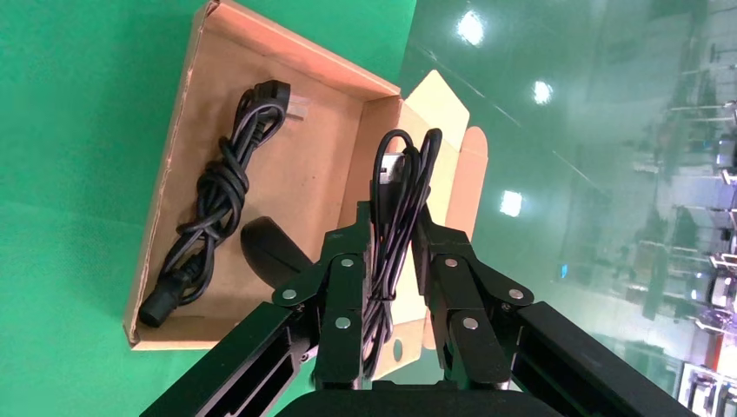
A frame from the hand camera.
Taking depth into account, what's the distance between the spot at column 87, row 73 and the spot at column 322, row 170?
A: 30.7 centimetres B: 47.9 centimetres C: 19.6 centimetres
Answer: C
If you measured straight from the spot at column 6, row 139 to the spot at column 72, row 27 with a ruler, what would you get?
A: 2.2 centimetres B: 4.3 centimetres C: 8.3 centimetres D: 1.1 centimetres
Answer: C
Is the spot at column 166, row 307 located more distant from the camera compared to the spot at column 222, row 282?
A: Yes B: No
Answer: B
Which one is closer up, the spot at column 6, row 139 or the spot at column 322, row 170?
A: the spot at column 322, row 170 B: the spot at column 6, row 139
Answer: B
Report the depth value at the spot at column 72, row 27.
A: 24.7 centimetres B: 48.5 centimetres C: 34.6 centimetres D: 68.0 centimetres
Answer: A
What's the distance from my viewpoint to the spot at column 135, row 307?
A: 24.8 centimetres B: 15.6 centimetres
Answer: A
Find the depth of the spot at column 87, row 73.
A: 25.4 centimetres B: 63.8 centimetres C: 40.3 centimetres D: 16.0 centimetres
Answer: A
